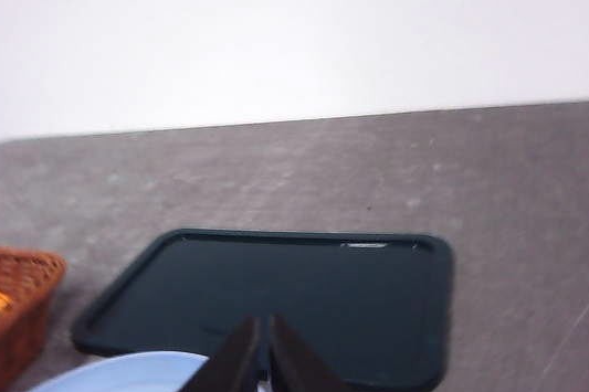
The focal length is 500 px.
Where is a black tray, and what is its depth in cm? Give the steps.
Position in the image: (366, 296)
Edge pixels: (102, 295), (446, 318)
Apparent span = sqrt((446 - 102)^2 + (318 - 295)^2) = 345 px
Real span: about 26.1 cm
Depth = focal length * real span / apparent span = 500 * 26.1 / 345 = 37.8 cm
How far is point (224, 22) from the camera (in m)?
0.738
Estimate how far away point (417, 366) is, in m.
0.285
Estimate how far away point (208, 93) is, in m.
0.803
